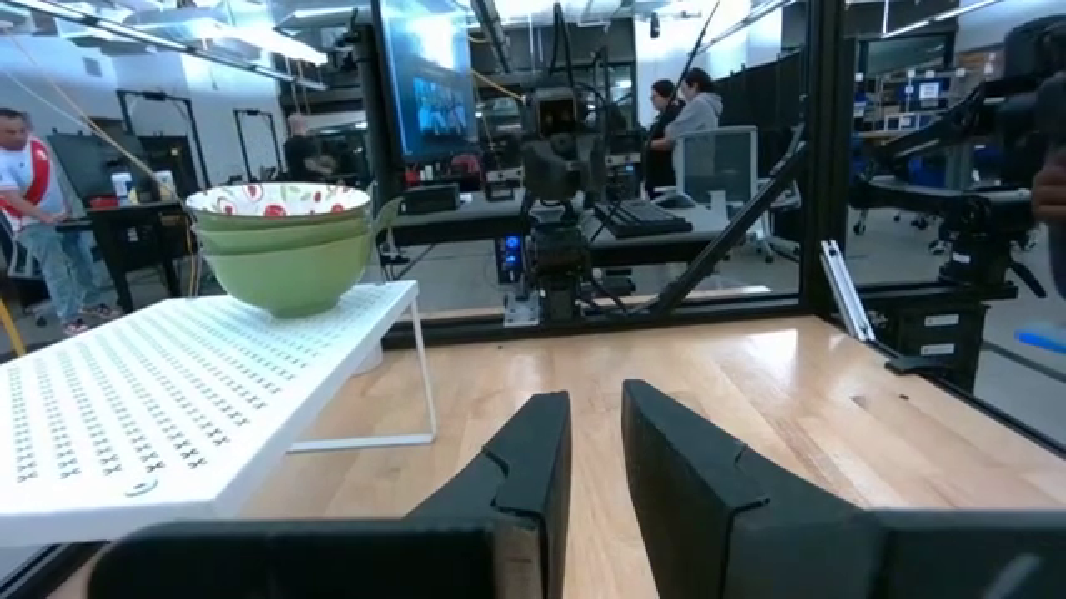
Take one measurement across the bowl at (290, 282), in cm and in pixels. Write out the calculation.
True size ~ 9.4 cm
Edge pixels: (224, 289), (363, 272)
Size in the image = sqrt((363 - 224)**2 + (289 - 272)**2) = 140 px
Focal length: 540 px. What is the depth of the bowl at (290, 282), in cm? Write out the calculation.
Depth = focal length * true size / size in the image = 540 * 9.4 / 140 = 36.3 cm
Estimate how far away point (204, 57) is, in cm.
405.2
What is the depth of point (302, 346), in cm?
31.7
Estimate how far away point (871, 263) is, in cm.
326.2
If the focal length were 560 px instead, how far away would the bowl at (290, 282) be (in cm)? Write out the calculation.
Depth = focal length * true size / size in the image = 560 * 9.4 / 140 = 37.6 cm
